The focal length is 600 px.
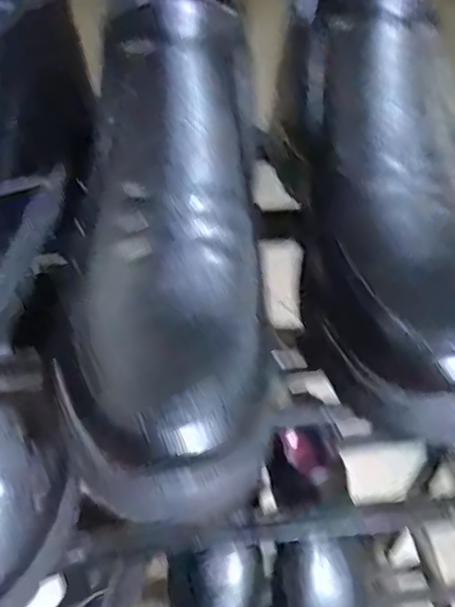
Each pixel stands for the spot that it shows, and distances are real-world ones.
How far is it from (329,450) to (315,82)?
0.453 meters

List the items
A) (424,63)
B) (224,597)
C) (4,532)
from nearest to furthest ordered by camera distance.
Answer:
(424,63), (4,532), (224,597)

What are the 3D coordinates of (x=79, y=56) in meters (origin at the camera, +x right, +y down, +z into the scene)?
(-0.080, -0.133, 0.326)

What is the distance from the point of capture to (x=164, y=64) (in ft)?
0.845

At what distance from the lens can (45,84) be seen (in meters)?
0.329

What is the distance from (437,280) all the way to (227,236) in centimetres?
10.5

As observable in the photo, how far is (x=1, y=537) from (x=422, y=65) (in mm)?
393

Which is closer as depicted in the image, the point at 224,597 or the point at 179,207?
the point at 179,207

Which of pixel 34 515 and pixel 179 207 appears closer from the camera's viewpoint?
pixel 179 207

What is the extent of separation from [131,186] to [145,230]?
0.025 meters

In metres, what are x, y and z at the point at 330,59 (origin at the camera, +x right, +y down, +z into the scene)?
(0.052, -0.123, 0.303)

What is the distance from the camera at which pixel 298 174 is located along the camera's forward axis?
0.349m

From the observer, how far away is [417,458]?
2.689 feet

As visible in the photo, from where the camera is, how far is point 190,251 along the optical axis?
0.253 metres

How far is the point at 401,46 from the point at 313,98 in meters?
0.048

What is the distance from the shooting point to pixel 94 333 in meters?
0.272

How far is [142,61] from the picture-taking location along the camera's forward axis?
0.872 ft

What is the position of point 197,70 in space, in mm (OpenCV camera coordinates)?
(-13, -100, 259)

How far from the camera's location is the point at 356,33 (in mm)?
297

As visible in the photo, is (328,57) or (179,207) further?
(328,57)

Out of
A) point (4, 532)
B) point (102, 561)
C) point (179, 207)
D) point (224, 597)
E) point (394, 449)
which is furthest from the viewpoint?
point (394, 449)

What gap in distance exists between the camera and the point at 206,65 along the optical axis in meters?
0.264
